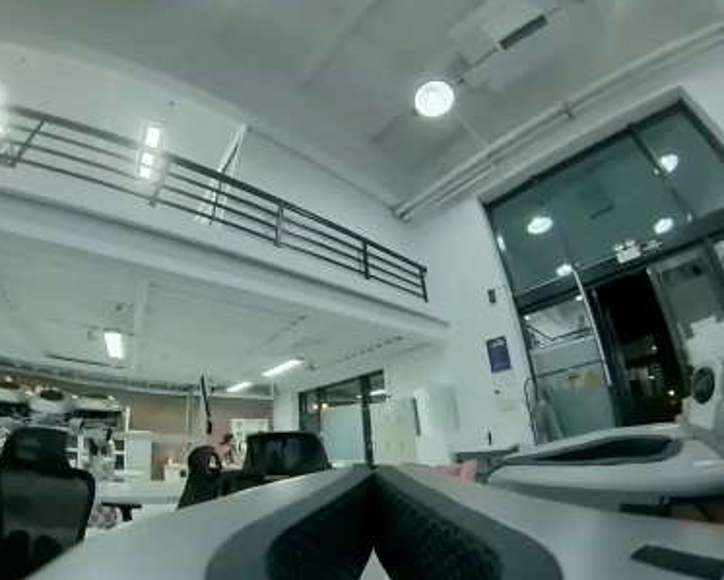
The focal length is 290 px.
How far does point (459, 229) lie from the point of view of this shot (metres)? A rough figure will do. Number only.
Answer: 4.9
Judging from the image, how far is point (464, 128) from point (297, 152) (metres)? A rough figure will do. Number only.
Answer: 3.0
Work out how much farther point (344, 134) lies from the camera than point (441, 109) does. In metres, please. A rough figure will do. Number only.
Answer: 1.0
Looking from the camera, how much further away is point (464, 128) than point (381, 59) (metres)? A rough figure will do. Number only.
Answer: 0.9
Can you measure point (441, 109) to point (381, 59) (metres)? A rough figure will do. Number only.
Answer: 1.3
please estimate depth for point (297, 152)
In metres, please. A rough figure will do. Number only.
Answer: 4.3
